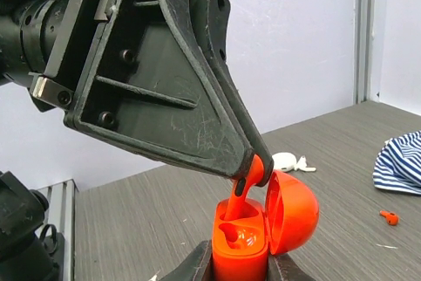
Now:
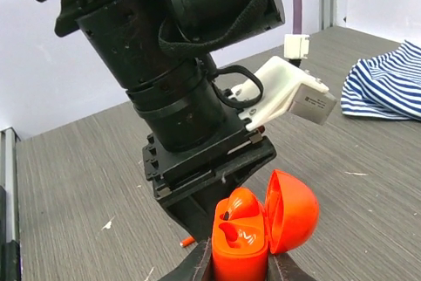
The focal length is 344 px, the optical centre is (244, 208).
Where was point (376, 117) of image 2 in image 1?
[406, 192]
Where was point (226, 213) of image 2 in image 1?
moved
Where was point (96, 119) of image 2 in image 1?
[146, 176]
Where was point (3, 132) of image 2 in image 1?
[64, 183]
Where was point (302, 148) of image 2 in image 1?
[335, 218]
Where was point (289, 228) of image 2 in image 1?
moved
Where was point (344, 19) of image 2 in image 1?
[378, 94]
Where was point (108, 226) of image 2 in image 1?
[154, 279]
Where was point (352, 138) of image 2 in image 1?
[383, 211]
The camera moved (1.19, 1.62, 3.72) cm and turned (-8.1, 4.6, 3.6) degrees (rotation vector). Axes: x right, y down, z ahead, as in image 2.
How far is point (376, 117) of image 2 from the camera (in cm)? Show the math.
Match in image 1: (406, 192)
Lens distortion: small
Without the rotation = (406, 192) rotated by (8.1, -4.6, -3.6) degrees = (373, 135)
Shift in y = 135 − 117 = 18 px
Pixels from centre = 135 − 208 = -73 px
Depth = (focal length × move down − pixels from centre × move ahead) / shift = (344 × 1.62 − (-73) × 3.72) / 18 = (557.28 − (-271.56)) / 18 = 828.84 / 18 = 46.0 cm
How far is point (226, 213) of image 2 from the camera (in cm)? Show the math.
Match in image 1: it moved, so can't triangulate
Estimated depth ≈ 13.9 cm
